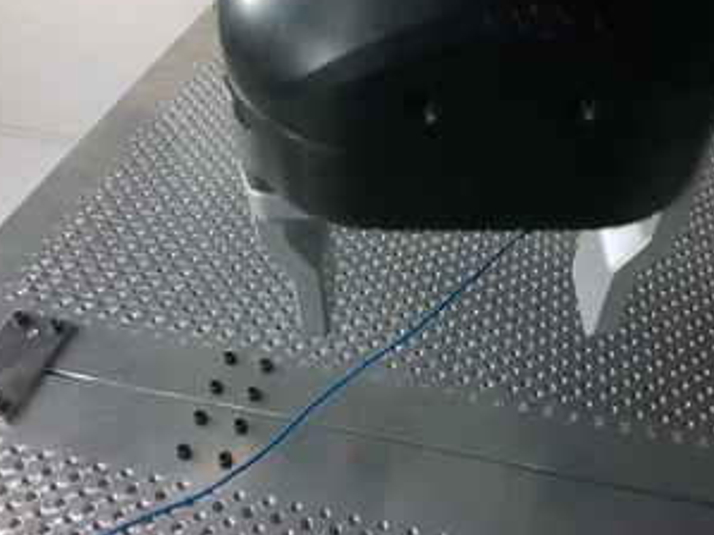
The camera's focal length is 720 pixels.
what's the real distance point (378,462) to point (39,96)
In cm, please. about 172.9 centimeters
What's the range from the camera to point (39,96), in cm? about 192.7 centimeters
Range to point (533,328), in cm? about 62.6 centimeters
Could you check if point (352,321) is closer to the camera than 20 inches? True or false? false
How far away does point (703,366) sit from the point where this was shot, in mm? about 601 millimeters
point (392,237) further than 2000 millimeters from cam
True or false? false
